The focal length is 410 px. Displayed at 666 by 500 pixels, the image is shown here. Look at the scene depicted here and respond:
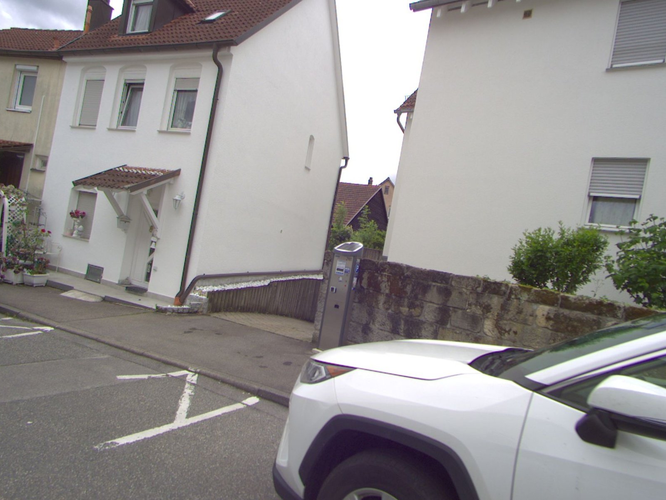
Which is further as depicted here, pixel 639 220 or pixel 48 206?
pixel 48 206

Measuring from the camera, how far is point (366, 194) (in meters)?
31.5

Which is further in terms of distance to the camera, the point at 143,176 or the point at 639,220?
the point at 143,176

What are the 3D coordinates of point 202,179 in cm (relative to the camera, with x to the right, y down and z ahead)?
(-295, -151, 925)

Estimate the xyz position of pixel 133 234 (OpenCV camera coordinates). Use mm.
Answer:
(-5047, -360, 10368)

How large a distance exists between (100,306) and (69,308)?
0.68 m

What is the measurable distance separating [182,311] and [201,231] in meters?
1.88

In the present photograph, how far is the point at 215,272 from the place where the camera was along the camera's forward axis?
32.5 feet

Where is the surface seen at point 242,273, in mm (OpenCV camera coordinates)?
(-2413, 619, 10934)

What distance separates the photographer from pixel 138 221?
1042 cm

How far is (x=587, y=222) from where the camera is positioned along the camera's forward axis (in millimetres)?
7384

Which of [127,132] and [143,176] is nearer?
[143,176]

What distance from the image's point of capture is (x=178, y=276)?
9.45 meters

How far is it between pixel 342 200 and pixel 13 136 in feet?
70.2

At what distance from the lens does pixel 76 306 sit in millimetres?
7947

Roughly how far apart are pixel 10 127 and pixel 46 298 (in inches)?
273

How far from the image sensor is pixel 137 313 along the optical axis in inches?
311

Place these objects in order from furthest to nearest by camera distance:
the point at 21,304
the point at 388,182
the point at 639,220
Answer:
the point at 388,182, the point at 21,304, the point at 639,220

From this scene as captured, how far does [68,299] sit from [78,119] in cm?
569

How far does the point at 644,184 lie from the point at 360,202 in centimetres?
2371

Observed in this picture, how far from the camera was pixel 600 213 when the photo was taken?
24.1 ft

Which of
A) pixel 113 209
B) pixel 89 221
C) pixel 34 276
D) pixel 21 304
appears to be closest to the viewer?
pixel 21 304

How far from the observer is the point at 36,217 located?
11596 millimetres
